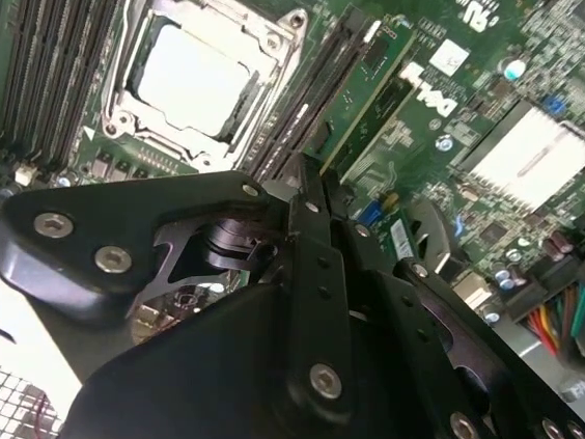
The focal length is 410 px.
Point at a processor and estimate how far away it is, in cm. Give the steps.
Position in the image: (193, 78)
Endpoints: (147, 59), (233, 109)
Span in pixels = sqrt((233 - 147)^2 + (109 - 59)^2) = 99 px
Actual span ≈ 4.5 cm
Distance = focal length * actual span / span in pixels = 410 * 4.5 / 99 = 18.6 cm
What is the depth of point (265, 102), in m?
0.196
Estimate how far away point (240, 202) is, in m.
0.112
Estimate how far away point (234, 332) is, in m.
0.075
